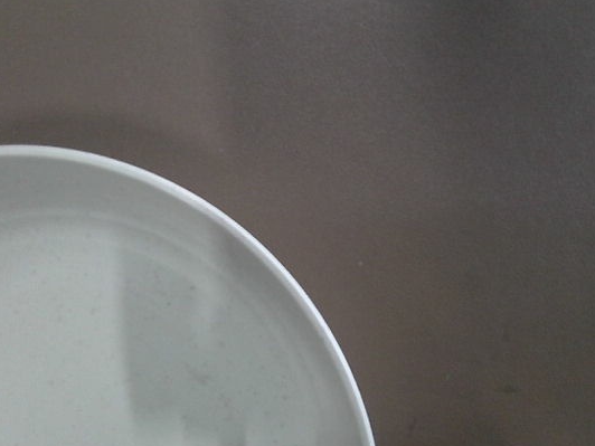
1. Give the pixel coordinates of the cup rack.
Can't see any cup rack
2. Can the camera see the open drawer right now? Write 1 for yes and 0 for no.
0
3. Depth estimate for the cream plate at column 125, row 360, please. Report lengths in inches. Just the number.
6.7
